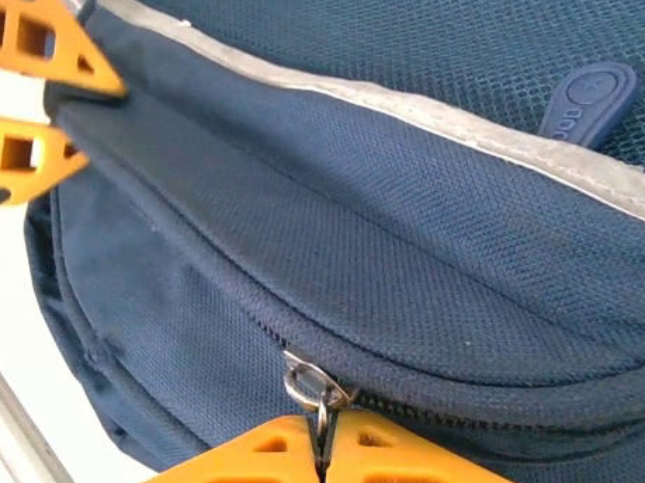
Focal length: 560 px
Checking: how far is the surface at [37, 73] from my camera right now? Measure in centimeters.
Roughly 15.9 centimeters.

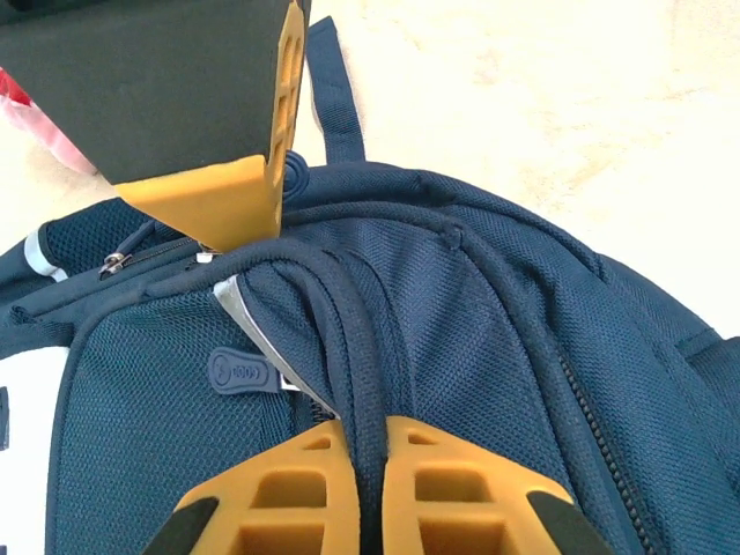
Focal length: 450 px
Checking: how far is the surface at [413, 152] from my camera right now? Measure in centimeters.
Roughly 24.5 centimeters.

